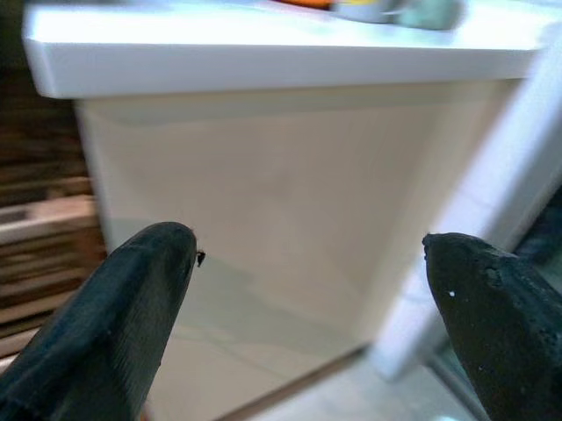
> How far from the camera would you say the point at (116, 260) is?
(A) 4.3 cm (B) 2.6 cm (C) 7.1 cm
(C) 7.1 cm
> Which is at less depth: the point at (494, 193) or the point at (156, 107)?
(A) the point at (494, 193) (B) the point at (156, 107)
(B) the point at (156, 107)
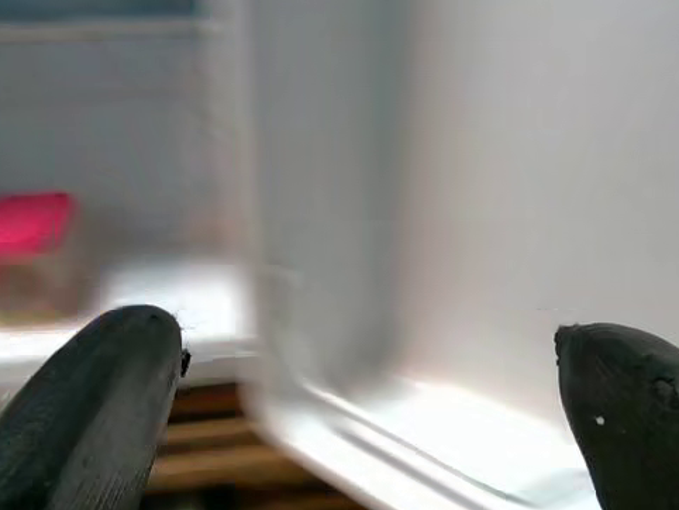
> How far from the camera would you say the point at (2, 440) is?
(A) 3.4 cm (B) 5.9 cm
(B) 5.9 cm
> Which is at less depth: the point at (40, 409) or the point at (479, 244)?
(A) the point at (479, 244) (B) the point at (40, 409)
(B) the point at (40, 409)
